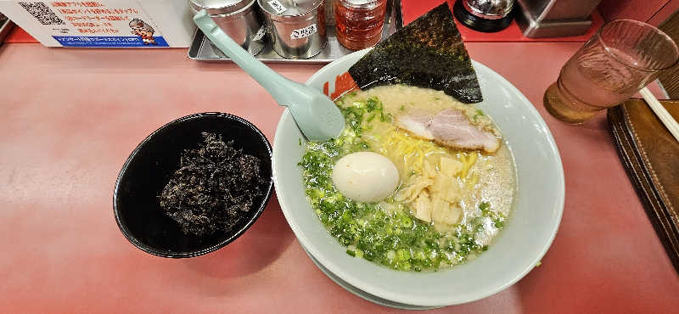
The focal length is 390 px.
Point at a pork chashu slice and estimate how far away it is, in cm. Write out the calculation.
Location: (449, 130)
Edges: (396, 116), (499, 142)
Size in pixels = √((499 - 396)² + (142 - 116)²) = 106 px
Real size ≈ 9.1 cm
Distance = focal length · real size / size in pixels = 390 · 9.1 / 106 = 33.5 cm
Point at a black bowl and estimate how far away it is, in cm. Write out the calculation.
Location: (159, 174)
Edges: (125, 235), (250, 123)
Size in pixels = √((250 - 125)² + (235 - 123)²) = 168 px
Real size ≈ 12.7 cm
Distance = focal length · real size / size in pixels = 390 · 12.7 / 168 = 29.5 cm
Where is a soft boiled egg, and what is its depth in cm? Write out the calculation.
Location: (365, 176)
Edges: (333, 173), (399, 180)
Size in pixels = √((399 - 333)² + (180 - 173)²) = 66 px
Real size ≈ 5.0 cm
Distance = focal length · real size / size in pixels = 390 · 5.0 / 66 = 29.5 cm
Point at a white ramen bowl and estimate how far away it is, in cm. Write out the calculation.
Location: (463, 277)
Edges: (285, 215), (563, 198)
Size in pixels = √((563 - 285)² + (215 - 198)²) = 279 px
Real size ≈ 19.3 cm
Distance = focal length · real size / size in pixels = 390 · 19.3 / 279 = 27.0 cm
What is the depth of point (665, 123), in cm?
32.0
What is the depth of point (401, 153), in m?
0.328
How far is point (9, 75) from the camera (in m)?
0.418
